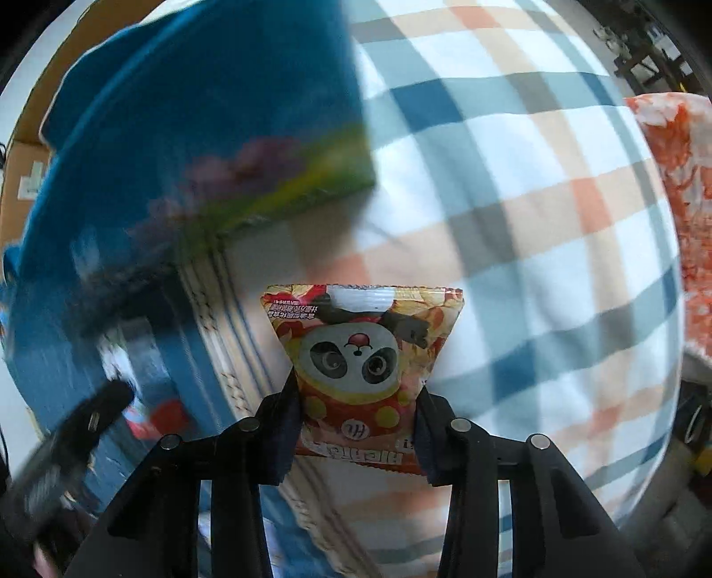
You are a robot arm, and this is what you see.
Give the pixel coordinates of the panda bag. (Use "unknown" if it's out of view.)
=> (x=356, y=355)
